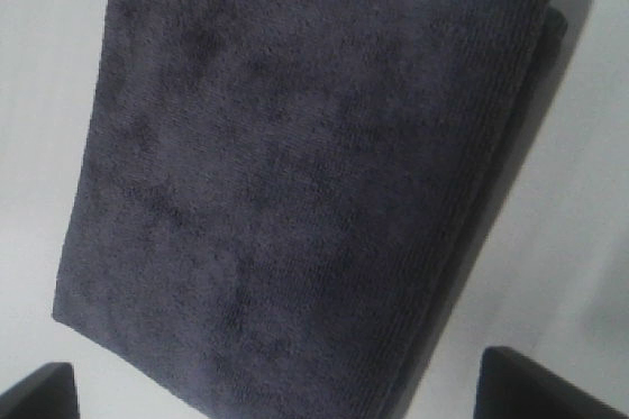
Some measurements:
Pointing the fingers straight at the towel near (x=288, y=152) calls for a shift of 7 mm right and 38 mm up.
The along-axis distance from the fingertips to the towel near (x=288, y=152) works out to 74 mm.
